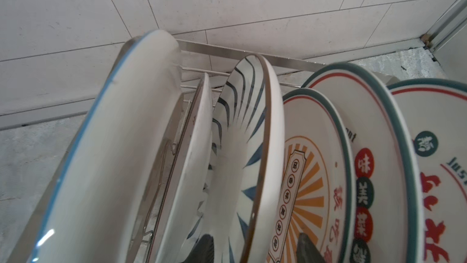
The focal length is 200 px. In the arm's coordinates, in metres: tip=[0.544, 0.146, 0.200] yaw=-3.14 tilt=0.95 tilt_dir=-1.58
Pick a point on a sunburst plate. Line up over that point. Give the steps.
Sunburst plate: at (309, 185)
Going straight down, the gripper lands at: (247, 246)
Gap right in the image ≈ 0.048 m
Gap up in the image ≈ 0.037 m
Image right, in the arm's axes = (cos(yaw), sin(yaw)) = (cos(-3.14), sin(-3.14)) = (-1.000, -0.002)
Image up, in the arm's axes = (-sin(yaw), cos(yaw)) = (0.002, -1.000)
Move = gap right × image right + gap up × image up = 0.048 × (-1.000, -0.002) + 0.037 × (0.002, -1.000) = (-0.048, -0.037) m
Goal = tip + move = (0.544, 0.146) + (-0.048, -0.037) = (0.496, 0.109) m
Length of the move = √((-0.048)² + (-0.037)²) = 0.061 m
Already lined up (within 0.02 m)? 0.061 ≥ 0.02, so no
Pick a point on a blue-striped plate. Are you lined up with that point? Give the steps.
Blue-striped plate: at (246, 121)
Going straight down, the gripper lands at: (247, 246)
Gap right in the image ≈ 0.000 m
Gap up in the image ≈ 0.065 m
Image right, in the arm's axes = (cos(yaw), sin(yaw)) = (cos(-3.14), sin(-3.14)) = (-1.000, -0.002)
Image up, in the arm's axes = (-sin(yaw), cos(yaw)) = (0.002, -1.000)
Move = gap right × image right + gap up × image up = 0.000 × (-1.000, -0.002) + 0.065 × (0.002, -1.000) = (0.000, -0.065) m
Goal = tip + move = (0.544, 0.146) + (0.000, -0.065) = (0.544, 0.081) m
Length of the move = √(0.000² + (-0.065)²) = 0.065 m
Lined up (within 0.02 m)? 0.065 ≥ 0.02, so no
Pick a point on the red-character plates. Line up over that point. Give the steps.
Red-character plates: at (376, 159)
Going straight down, the gripper lands at: (247, 246)
Gap right in the image ≈ 0.071 m
Gap up in the image ≈ 0.038 m
Image right, in the arm's axes = (cos(yaw), sin(yaw)) = (cos(-3.14), sin(-3.14)) = (-1.000, -0.002)
Image up, in the arm's axes = (-sin(yaw), cos(yaw)) = (0.002, -1.000)
Move = gap right × image right + gap up × image up = 0.071 × (-1.000, -0.002) + 0.038 × (0.002, -1.000) = (-0.071, -0.038) m
Goal = tip + move = (0.544, 0.146) + (-0.071, -0.038) = (0.473, 0.108) m
Length of the move = √((-0.071)² + (-0.038)²) = 0.081 m
Already lined up (within 0.02 m)? 0.081 ≥ 0.02, so no
